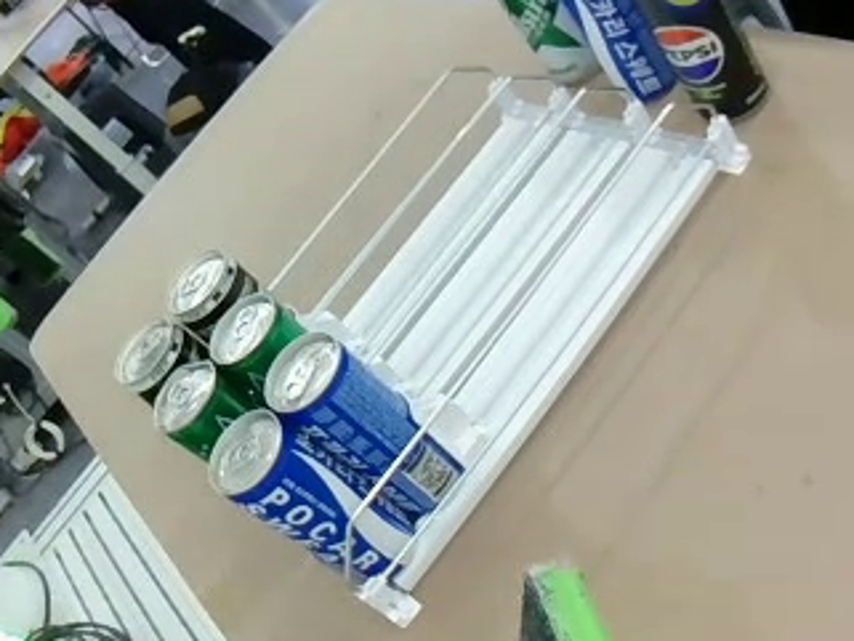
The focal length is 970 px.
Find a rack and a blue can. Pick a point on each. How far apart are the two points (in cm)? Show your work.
Rack: at (501, 264), depth ≈ 68.1 cm
Blue can: at (355, 424), depth ≈ 52.2 cm
Difference in the image plane ≈ 14.9 cm
Depth difference = 68.1 - 52.2 = 15.9 cm
Total distance = √(difference in the image plane² + depth difference²) = √(14.9² + 15.9²) = 21.8 cm
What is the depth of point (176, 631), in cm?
90.9
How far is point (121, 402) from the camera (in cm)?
92.2
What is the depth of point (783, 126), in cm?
59.0
